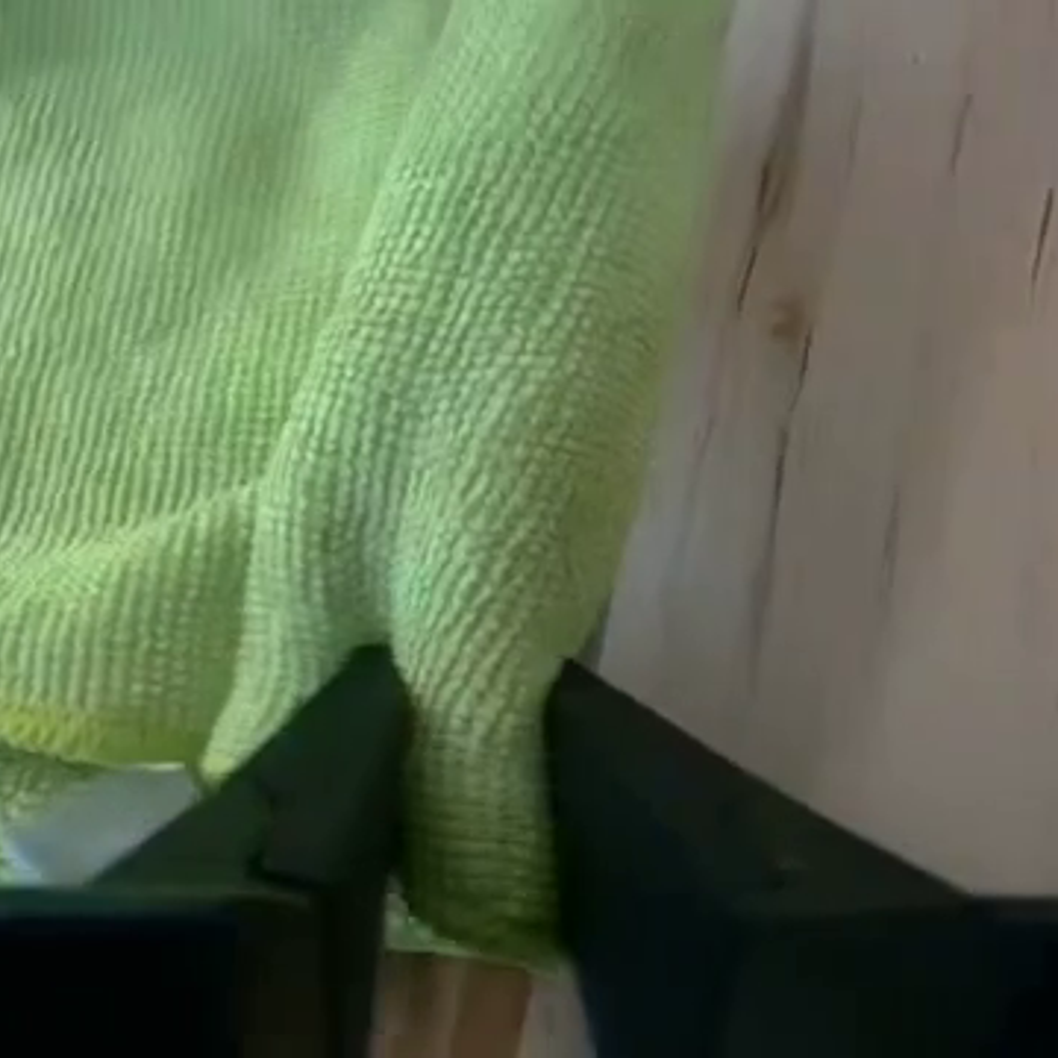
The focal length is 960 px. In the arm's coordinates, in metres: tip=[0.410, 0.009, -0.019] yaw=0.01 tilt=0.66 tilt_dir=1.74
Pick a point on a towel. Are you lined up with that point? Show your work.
Towel: at (456, 636)
Spot straight below the gripper: (480, 704)
Offset right in the image ≈ -0.001 m
Offset up in the image ≈ 0.004 m
Image right, in the arm's axes = (cos(yaw), sin(yaw)) = (cos(0.01), sin(0.01)) = (1.000, 0.010)
Image up, in the arm's axes = (-sin(yaw), cos(yaw)) = (-0.010, 1.000)
Move = offset right × image right + offset up × image up = -0.001 × (1.000, 0.010) + 0.004 × (-0.010, 1.000) = (-0.001, 0.004) m
Goal = tip + move = (0.410, 0.009) + (-0.001, 0.004) = (0.409, 0.013) m
Distance to move = √((-0.001)² + 0.004²) = 0.004 m
Lined up (within 0.02 m)? 0.004 < 0.02, so yes
